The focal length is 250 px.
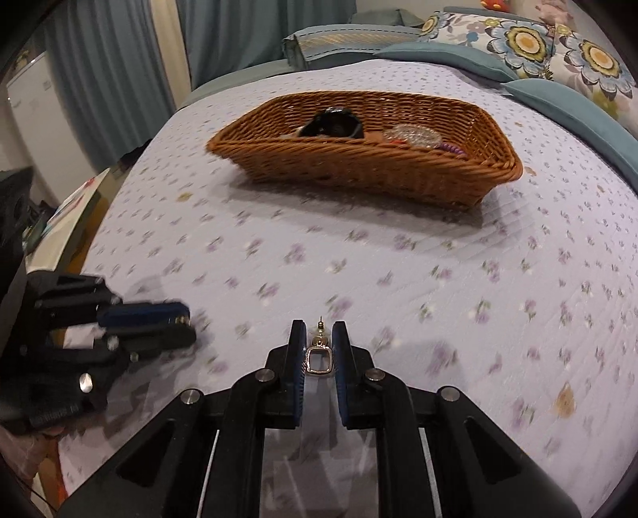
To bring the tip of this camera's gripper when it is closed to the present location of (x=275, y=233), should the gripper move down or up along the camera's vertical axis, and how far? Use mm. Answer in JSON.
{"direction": "up", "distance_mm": 62}

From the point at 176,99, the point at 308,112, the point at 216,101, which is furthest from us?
the point at 176,99

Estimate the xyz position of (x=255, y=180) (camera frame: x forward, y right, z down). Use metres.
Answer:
(0.247, -0.066, -0.091)

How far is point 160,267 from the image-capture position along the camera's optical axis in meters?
0.185

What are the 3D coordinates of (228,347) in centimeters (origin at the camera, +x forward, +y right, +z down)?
(13.6, -5.4, 5.0)

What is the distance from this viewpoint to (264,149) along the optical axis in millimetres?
177

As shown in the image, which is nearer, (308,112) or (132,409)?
(132,409)

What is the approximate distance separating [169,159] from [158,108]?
6.516 feet

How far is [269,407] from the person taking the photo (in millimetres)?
68

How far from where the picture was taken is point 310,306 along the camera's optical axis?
0.148 meters

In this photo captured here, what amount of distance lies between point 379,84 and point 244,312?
25.38 inches

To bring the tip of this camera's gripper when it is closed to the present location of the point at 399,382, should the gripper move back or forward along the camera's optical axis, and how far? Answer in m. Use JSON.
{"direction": "back", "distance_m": 0.054}

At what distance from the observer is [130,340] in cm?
9.5

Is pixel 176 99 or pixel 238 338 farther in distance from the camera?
pixel 176 99

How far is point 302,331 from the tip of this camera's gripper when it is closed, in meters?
0.020

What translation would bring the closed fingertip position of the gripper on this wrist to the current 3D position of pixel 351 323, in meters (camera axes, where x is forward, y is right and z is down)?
(0.009, 0.018, -0.003)

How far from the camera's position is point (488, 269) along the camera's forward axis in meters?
0.143

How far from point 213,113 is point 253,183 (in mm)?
458

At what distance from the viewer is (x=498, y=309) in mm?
123

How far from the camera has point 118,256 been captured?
0.207 m

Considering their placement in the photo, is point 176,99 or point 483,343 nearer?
point 483,343

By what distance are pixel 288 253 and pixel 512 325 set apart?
0.163m

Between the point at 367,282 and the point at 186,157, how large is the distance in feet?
1.191

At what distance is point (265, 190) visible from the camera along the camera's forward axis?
0.233 meters

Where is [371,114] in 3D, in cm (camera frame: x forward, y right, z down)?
(27.3, 7.1, -19.7)

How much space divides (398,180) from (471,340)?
131 mm

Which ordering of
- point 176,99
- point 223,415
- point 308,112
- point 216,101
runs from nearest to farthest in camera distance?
point 223,415, point 308,112, point 216,101, point 176,99
